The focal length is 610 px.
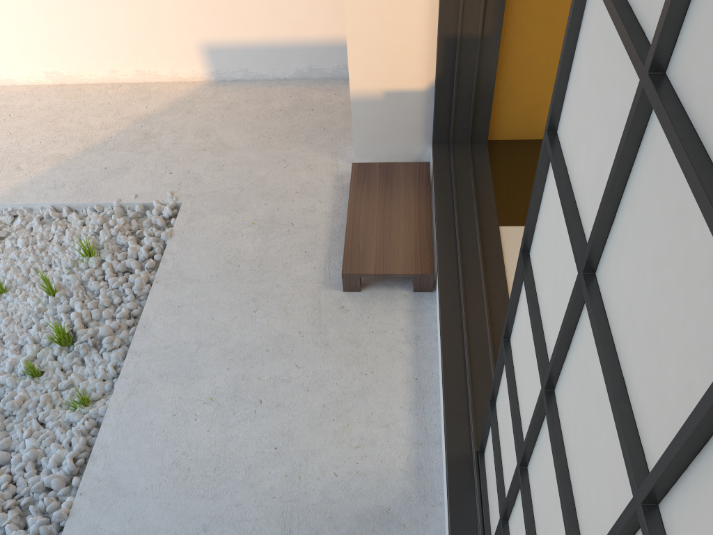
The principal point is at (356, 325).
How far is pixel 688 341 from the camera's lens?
513 millimetres

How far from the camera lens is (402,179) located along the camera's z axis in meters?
2.69

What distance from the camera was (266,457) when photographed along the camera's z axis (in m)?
1.97

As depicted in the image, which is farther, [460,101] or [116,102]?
[116,102]

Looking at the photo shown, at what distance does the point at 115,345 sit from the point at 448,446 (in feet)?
4.31

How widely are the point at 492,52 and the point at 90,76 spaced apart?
2371mm

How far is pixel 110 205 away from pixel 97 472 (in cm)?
140

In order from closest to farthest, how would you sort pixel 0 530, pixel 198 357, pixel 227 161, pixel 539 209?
pixel 539 209 → pixel 0 530 → pixel 198 357 → pixel 227 161

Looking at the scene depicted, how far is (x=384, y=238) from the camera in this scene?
8.04ft

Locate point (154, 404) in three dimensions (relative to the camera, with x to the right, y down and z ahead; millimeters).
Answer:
(-698, 272, 2122)

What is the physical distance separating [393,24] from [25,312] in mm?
1848

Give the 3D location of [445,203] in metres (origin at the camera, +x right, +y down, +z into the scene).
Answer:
(0.36, -0.50, 2.51)

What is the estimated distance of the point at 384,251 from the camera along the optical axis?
2.40 meters

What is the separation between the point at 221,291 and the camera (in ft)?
8.03

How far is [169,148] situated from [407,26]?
137 cm

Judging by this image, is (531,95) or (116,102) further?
(116,102)

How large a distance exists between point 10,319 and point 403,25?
6.33 feet

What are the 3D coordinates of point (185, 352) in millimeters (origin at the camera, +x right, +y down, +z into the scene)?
(-628, 100, 2260)

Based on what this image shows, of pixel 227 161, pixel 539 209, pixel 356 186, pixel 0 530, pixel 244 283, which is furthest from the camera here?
pixel 227 161

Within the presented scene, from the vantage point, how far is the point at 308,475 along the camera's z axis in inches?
75.6

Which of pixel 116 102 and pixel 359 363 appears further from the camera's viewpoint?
pixel 116 102

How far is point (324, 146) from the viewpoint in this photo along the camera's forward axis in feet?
10.00

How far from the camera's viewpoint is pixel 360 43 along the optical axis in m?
2.48
